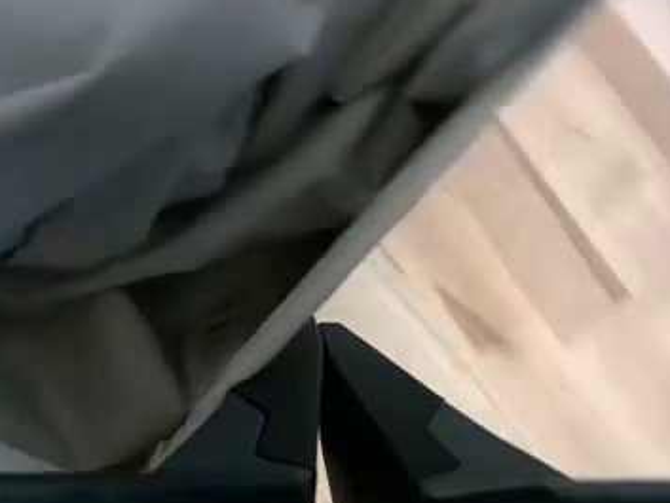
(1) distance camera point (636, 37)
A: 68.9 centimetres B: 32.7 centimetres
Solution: B
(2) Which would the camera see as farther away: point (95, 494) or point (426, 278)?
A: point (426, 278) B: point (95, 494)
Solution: A
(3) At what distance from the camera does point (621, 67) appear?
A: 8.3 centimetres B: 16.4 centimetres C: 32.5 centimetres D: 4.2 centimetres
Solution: C
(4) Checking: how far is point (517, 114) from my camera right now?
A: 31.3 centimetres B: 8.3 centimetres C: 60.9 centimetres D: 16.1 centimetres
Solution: A
